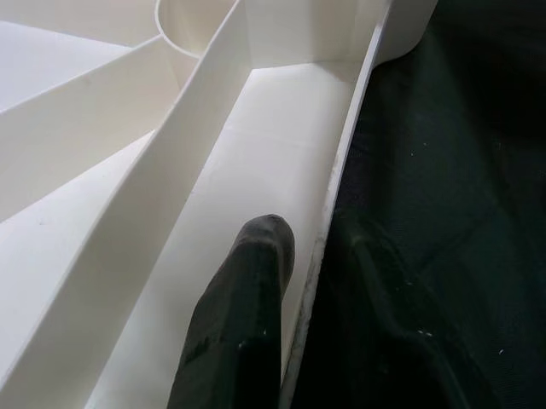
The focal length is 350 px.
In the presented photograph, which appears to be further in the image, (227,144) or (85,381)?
(227,144)

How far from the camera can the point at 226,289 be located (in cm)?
6.6

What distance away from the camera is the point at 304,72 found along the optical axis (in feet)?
0.634

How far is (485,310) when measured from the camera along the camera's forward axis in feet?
0.381

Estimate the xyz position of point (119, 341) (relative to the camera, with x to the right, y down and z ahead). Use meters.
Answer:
(-0.057, 0.051, 0.126)

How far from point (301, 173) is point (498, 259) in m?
0.084

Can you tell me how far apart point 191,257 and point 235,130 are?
71mm

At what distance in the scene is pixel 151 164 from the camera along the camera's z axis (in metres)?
0.129

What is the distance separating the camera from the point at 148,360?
121 mm

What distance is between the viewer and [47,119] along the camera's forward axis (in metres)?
0.149

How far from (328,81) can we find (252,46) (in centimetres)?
4.6

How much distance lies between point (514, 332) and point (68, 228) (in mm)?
178

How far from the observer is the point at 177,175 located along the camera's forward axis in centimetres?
14.8

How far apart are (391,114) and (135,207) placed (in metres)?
0.125

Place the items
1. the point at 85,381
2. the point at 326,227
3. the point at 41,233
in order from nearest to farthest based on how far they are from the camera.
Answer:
1. the point at 326,227
2. the point at 85,381
3. the point at 41,233

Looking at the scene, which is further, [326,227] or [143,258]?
[143,258]

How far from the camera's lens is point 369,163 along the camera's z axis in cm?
15.5

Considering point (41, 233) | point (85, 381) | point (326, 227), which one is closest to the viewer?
point (326, 227)

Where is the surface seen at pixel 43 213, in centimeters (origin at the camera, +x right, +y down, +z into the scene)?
(-10.8, 0.5, 15.9)

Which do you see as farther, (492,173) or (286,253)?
(492,173)

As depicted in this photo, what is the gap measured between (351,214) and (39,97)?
140mm

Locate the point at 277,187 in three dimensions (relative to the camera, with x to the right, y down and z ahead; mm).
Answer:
(1, -7, 156)

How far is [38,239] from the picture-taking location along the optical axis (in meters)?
0.152
